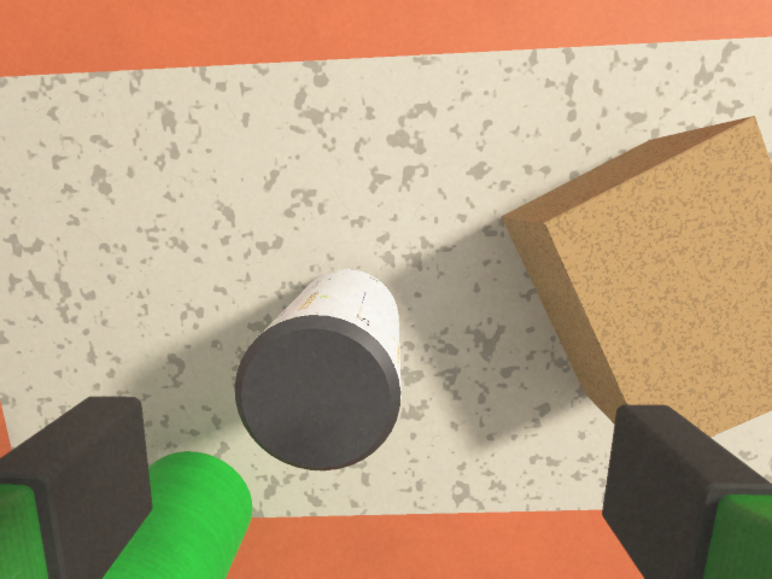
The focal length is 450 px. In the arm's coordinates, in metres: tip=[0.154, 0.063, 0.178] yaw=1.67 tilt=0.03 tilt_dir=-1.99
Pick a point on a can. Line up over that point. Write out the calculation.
Can: pixel (325, 374)
Where the gripper would land: (390, 281)
Offset right in the picture ~ -0.023 m
Offset up in the picture ~ -0.014 m
Picture right, in the arm's axes = (cos(yaw), sin(yaw)) = (cos(1.67), sin(1.67)) = (-0.099, 0.995)
Picture up, in the arm's axes = (-sin(yaw), cos(yaw)) = (-0.995, -0.099)
Move = offset right * picture right + offset up * picture up = -0.023 * (-0.099, 0.995) + (-0.014) * (-0.995, -0.099) = (0.016, -0.021) m
Target = tip + move = (0.154, 0.063) + (0.016, -0.021) = (0.170, 0.042) m
Length of the move = sqrt(0.016**2 + (-0.021)**2) = 0.026 m
Lined up before the move (within 0.02 m)? 0.026 >= 0.02, so no
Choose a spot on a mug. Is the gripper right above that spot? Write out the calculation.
Mug: pixel (188, 521)
Where the gripper would land: (390, 281)
Offset right in the picture ~ -0.113 m
Offset up in the picture ~ -0.132 m
Picture right, in the arm's axes = (cos(yaw), sin(yaw)) = (cos(1.67), sin(1.67)) = (-0.099, 0.995)
Picture up, in the arm's axes = (-sin(yaw), cos(yaw)) = (-0.995, -0.099)
Move = offset right * picture right + offset up * picture up = -0.113 * (-0.099, 0.995) + (-0.132) * (-0.995, -0.099) = (0.143, -0.099) m
Target = tip + move = (0.154, 0.063) + (0.143, -0.099) = (0.297, -0.036) m
Length of the move = sqrt(0.143**2 + (-0.099)**2) = 0.174 m
Lined up (within 0.02 m)? 0.174 >= 0.02, so no
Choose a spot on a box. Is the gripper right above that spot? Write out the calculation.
Box: pixel (662, 274)
Where the gripper would land: (390, 281)
Offset right in the picture ~ 0.124 m
Offset up in the picture ~ 0.022 m
Picture right, in the arm's axes = (cos(yaw), sin(yaw)) = (cos(1.67), sin(1.67)) = (-0.099, 0.995)
Picture up, in the arm's axes = (-sin(yaw), cos(yaw)) = (-0.995, -0.099)
Move = offset right * picture right + offset up * picture up = 0.124 * (-0.099, 0.995) + 0.022 * (-0.995, -0.099) = (-0.034, 0.121) m
Target = tip + move = (0.154, 0.063) + (-0.034, 0.121) = (0.120, 0.184) m
Length of the move = sqrt((-0.034)**2 + 0.121**2) = 0.126 m
Lined up (within 0.02 m)? 0.126 >= 0.02, so no
